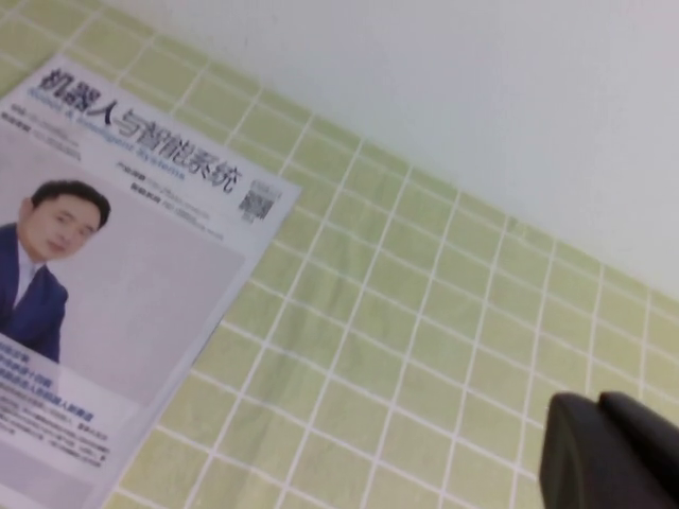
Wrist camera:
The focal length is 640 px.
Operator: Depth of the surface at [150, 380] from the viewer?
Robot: roughly 15.1 in
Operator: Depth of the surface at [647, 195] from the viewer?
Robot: roughly 19.9 in
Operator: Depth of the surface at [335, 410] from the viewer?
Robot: roughly 16.3 in
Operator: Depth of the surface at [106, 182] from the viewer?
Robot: roughly 17.4 in
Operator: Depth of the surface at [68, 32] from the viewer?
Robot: roughly 19.5 in
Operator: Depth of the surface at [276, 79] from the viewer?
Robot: roughly 21.0 in
